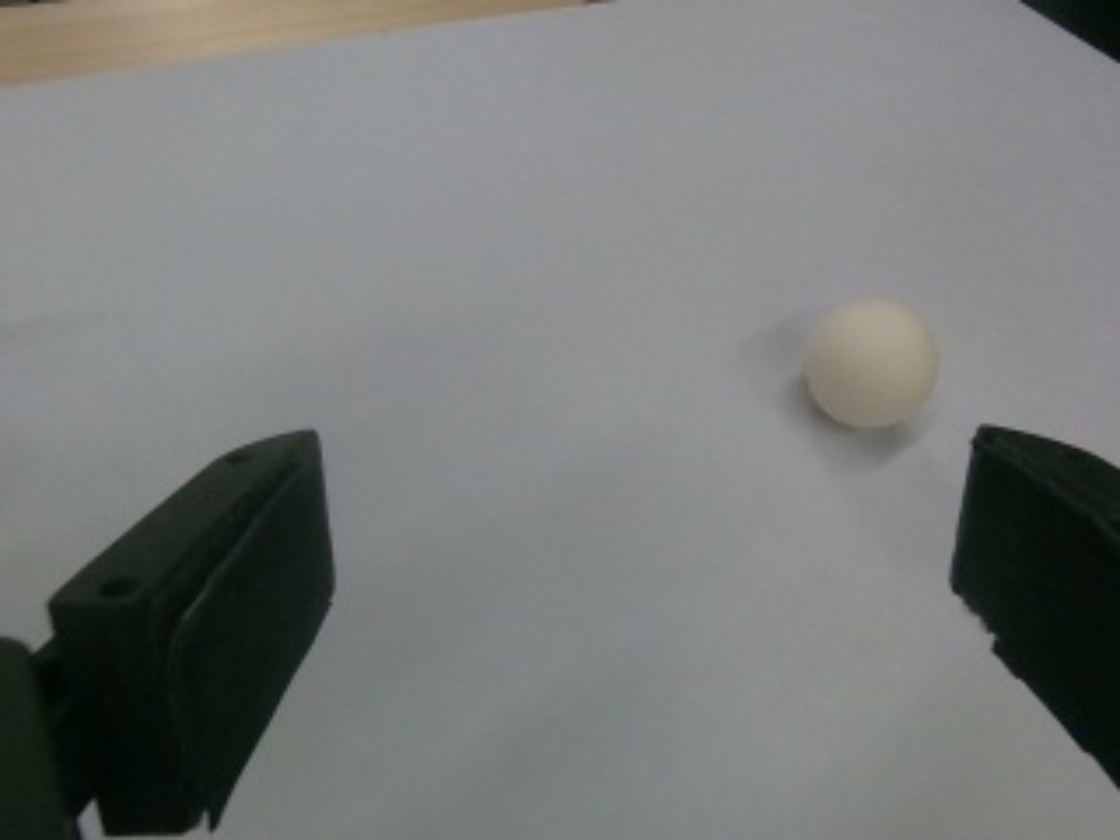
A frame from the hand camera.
The white ball near (x=873, y=344) is at a depth of 216 mm.
The span of the white ball near (x=873, y=344) from edge to edge is 36 mm.
